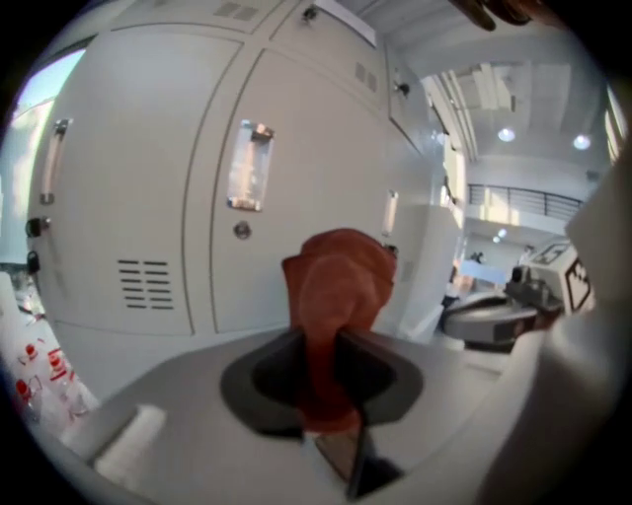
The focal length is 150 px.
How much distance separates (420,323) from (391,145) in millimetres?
683

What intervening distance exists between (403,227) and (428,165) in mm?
287

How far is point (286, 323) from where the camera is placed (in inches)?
8.76

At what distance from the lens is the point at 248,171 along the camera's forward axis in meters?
0.15

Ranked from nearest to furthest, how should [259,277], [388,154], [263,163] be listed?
[263,163] < [259,277] < [388,154]

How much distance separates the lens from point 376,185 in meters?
0.27

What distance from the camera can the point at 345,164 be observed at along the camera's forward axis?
0.22 meters

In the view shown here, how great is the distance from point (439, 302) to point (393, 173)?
0.88m

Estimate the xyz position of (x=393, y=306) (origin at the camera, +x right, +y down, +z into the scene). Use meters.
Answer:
(0.244, 0.174, 0.432)

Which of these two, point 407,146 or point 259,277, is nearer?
point 259,277

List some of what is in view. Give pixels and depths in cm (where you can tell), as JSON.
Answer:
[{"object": "locker door", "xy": [138, 168]}, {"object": "red cloth", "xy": [338, 277], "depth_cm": 10.2}]

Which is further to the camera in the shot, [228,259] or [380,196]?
[380,196]

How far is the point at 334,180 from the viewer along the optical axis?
21.5 centimetres

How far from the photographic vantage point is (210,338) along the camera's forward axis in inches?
6.31

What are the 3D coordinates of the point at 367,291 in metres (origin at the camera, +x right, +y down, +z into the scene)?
(0.039, 0.030, 0.109)

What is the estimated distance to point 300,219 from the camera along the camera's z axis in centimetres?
19.9

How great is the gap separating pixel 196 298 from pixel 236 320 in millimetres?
61

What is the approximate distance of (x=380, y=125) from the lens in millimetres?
246
